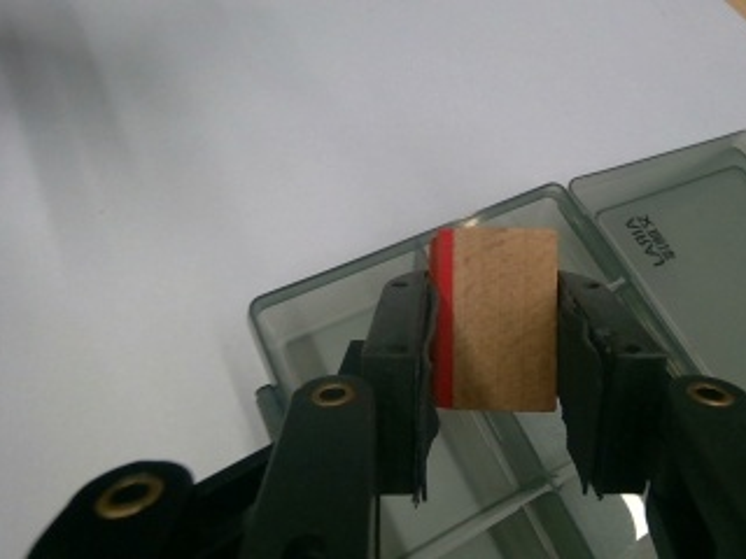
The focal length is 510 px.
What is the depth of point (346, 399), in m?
0.066
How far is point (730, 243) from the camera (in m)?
0.243
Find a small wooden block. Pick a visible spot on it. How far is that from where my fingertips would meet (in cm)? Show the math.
Where the fingertips would meet: at (486, 308), depth ≈ 11.2 cm
Small wooden block: at (495, 317), depth ≈ 8.9 cm
Forward = object depth - fingertip depth = 8.9 - 11.2 = -2.3 cm
Right of the fingertips ≈ 0.0 cm
Down from the fingertips ≈ 0.0 cm
Straight-line distance = √(forward² + right² + down²) = √((-2.3)² + 0.0² + 0.0²) = 2.3 cm
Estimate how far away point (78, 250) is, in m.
0.219
